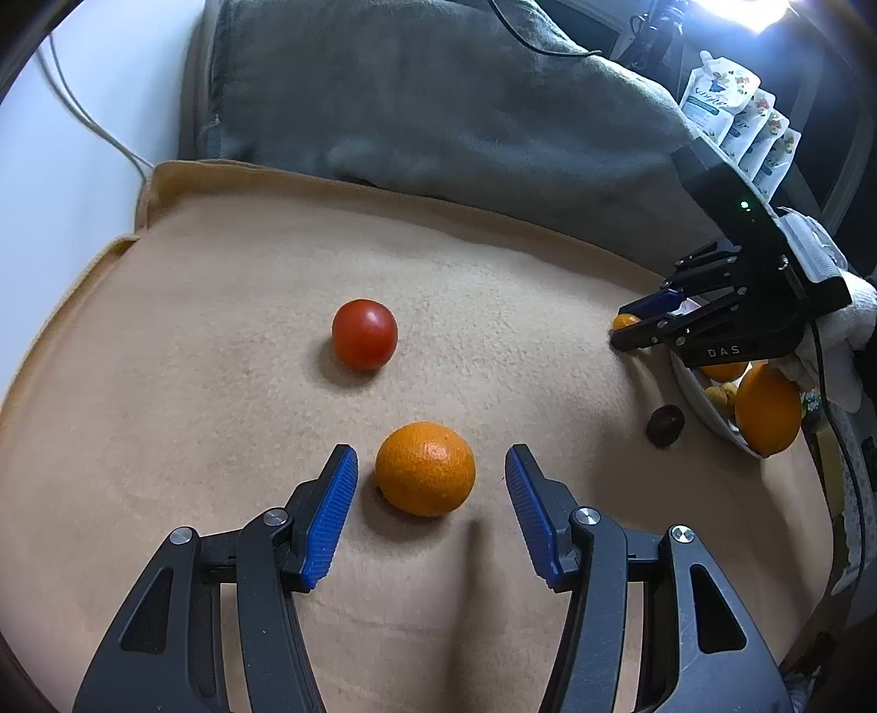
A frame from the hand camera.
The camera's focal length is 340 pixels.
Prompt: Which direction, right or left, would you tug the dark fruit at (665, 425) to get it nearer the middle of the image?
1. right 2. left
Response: 2

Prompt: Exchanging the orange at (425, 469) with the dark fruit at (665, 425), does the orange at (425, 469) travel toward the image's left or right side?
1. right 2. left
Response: 1

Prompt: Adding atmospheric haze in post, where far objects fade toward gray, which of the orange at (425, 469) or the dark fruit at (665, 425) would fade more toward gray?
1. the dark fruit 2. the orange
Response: 1

